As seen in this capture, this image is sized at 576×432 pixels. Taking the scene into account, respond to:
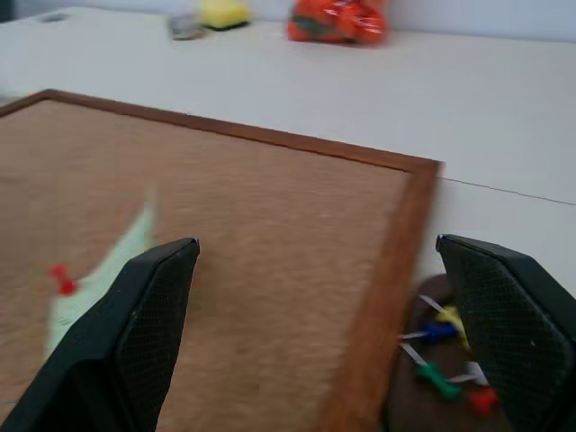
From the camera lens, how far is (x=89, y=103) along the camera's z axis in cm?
33.8

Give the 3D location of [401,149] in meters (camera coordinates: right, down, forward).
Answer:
(0.093, -0.051, 0.274)

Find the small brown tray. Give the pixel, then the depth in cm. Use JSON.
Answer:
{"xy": [405, 396], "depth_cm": 12.4}

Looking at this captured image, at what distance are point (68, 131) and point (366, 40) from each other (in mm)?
392

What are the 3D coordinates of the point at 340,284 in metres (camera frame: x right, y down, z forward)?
(0.026, 0.032, 0.162)

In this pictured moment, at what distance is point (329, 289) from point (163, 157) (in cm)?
16.0

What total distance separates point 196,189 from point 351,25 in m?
0.375

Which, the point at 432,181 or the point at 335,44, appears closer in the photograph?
the point at 432,181

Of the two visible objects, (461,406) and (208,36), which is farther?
(208,36)

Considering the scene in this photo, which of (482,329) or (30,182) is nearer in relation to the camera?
(482,329)

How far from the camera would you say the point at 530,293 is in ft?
0.214

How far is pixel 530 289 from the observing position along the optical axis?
66 millimetres

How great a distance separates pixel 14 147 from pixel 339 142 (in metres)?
0.253

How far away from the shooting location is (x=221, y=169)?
239mm

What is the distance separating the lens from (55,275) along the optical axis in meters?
0.171

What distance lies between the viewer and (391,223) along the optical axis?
192 millimetres

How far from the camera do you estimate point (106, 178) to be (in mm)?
236

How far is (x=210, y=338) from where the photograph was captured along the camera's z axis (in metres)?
0.143
